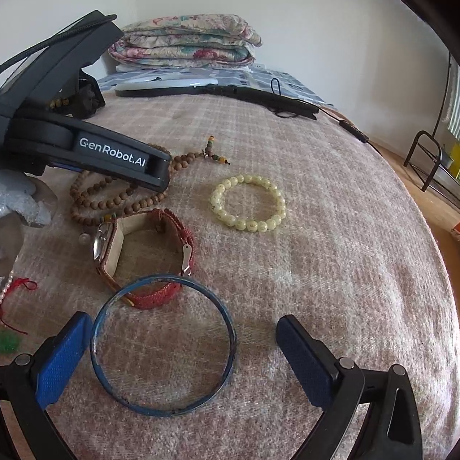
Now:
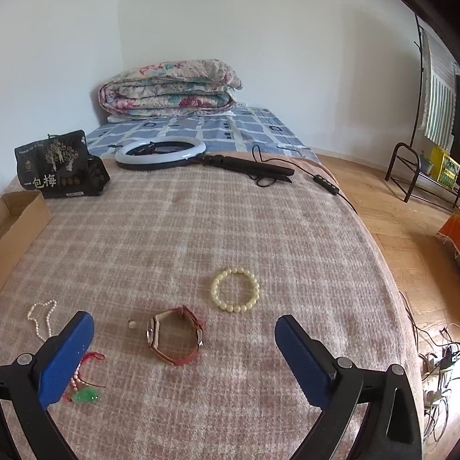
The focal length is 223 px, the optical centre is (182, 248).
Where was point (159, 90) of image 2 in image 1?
[172, 41]
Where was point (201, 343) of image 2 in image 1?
[189, 273]
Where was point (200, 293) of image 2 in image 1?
[196, 203]
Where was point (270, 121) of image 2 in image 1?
[290, 81]
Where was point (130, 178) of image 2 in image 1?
[127, 102]
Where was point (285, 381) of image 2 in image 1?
hidden
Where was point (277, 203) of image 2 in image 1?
[300, 131]
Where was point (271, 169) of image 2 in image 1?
[293, 103]
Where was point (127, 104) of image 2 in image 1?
[137, 53]
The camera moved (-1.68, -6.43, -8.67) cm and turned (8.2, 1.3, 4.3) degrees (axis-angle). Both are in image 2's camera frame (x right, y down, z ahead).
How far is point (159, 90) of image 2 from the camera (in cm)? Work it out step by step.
Match in image 1: (172, 41)
Lens distortion: too large to triangulate
Depth by eye ≈ 93.3 cm
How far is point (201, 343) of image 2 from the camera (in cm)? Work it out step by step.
Match in image 1: (189, 273)
Lens distortion: too large to triangulate
Depth by eye ≈ 20.6 cm
